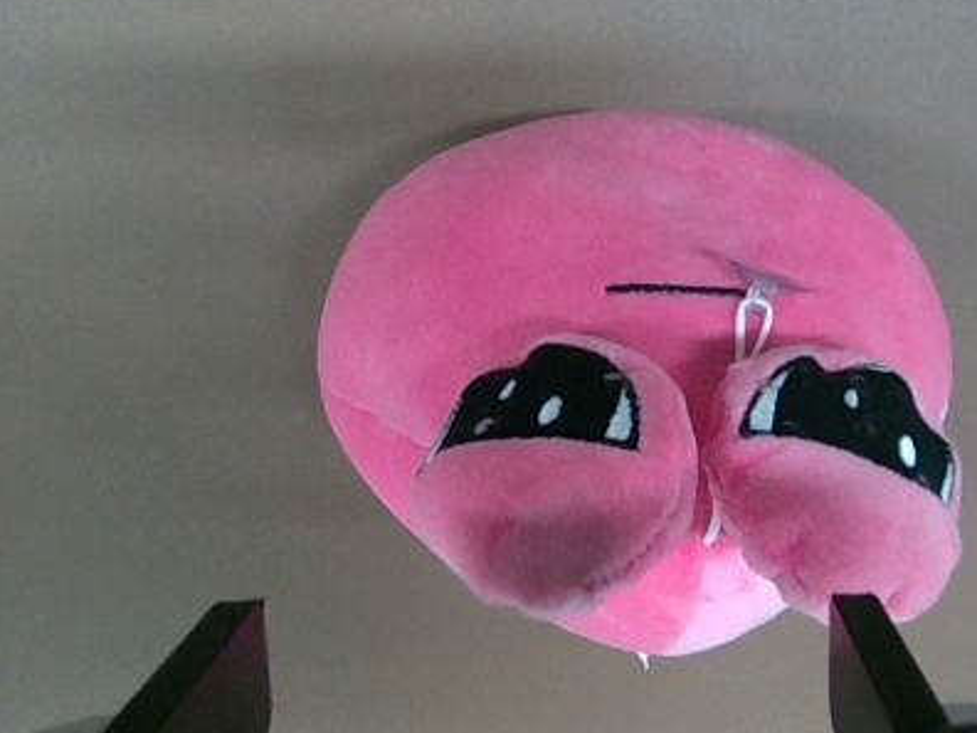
The real width of the bright pink toy at (637, 359) is roughly 0.176 m.
In camera coordinates, the bright pink toy at (637, 359) has a depth of 0.205 m.
